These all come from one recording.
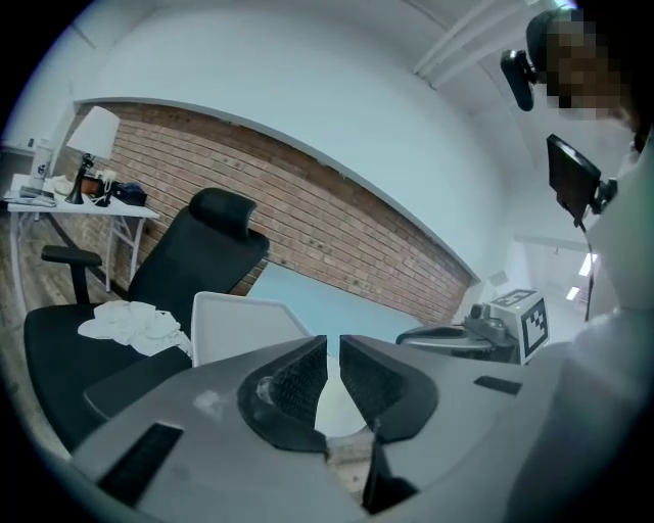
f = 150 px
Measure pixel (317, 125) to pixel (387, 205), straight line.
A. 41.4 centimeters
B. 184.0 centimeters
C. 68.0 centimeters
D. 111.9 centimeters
C
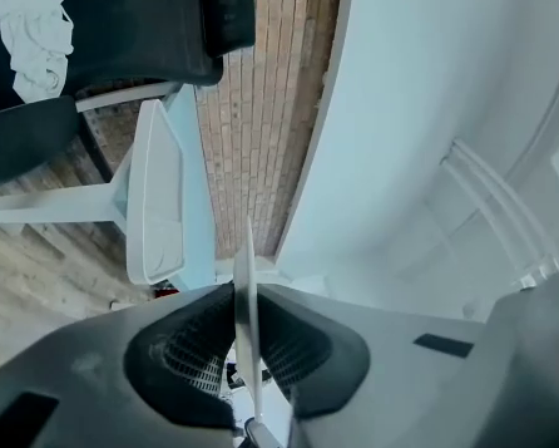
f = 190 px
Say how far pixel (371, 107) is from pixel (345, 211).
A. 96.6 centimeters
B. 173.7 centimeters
A
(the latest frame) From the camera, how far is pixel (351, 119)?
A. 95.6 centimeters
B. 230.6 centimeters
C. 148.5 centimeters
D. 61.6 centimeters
A
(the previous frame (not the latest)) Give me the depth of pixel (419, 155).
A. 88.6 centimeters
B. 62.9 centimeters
A
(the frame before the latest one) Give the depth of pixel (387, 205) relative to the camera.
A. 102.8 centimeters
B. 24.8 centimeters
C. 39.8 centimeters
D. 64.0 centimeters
A
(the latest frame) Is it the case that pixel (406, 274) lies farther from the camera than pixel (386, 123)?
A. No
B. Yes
B
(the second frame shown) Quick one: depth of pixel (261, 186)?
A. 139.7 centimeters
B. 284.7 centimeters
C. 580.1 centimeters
A
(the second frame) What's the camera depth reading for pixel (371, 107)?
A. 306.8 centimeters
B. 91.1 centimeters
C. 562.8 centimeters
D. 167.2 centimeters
B
